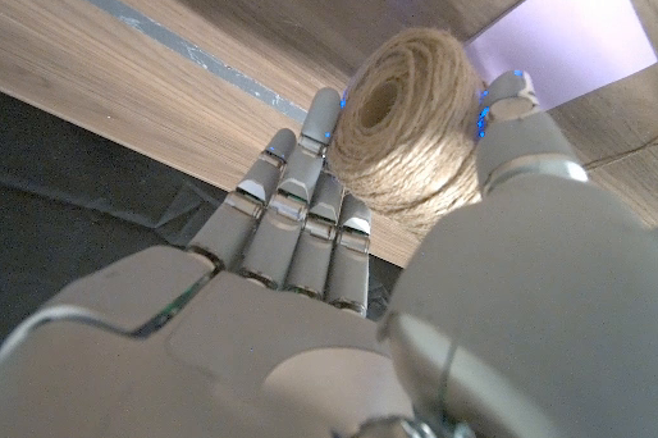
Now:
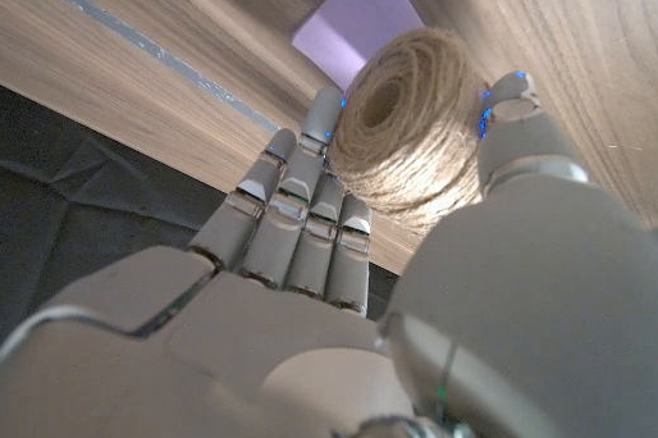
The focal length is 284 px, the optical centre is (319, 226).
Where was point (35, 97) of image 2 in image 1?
[144, 151]
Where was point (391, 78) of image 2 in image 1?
moved
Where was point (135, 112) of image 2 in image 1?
[234, 157]
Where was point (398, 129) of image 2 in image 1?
moved
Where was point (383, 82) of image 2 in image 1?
moved
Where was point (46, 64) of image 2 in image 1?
[161, 121]
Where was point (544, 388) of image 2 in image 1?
on the gripper
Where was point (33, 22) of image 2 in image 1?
[158, 85]
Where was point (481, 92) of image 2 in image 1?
moved
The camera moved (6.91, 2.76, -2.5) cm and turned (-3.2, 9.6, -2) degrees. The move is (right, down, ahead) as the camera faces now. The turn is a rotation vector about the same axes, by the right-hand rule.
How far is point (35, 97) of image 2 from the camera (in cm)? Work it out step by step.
Same point in image 1: (144, 151)
Lens distortion: small, but non-square pixels can throw off triangulation
Depth ~ 38.5 cm
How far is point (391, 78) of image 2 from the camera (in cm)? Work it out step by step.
Same point in image 1: it moved, so can't triangulate
Depth ~ 10.9 cm
